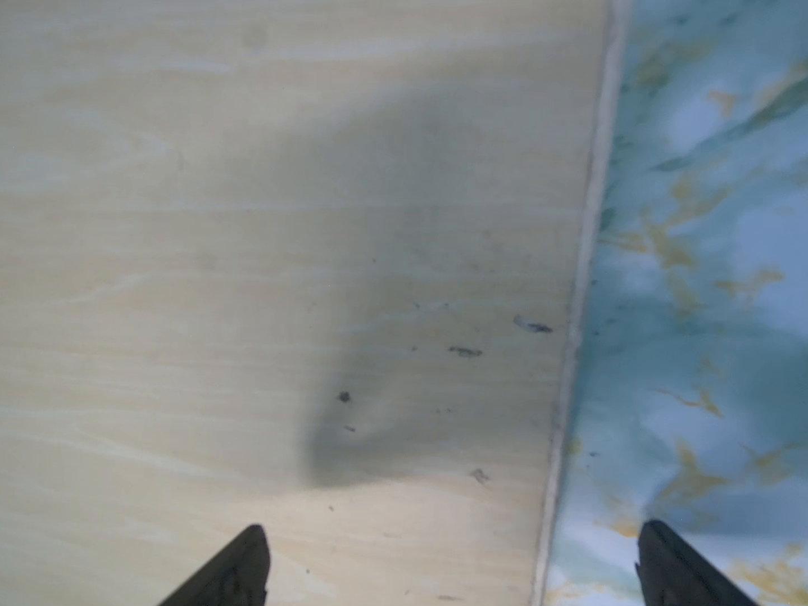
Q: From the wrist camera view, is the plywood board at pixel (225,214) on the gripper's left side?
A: Yes
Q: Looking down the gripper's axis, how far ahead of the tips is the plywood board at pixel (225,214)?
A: Around 0.026 meters
